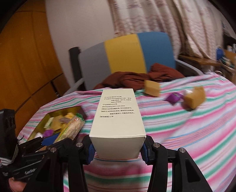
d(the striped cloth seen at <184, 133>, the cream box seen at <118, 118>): 198 mm
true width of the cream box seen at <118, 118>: 50 mm
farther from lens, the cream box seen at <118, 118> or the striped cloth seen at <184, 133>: the striped cloth
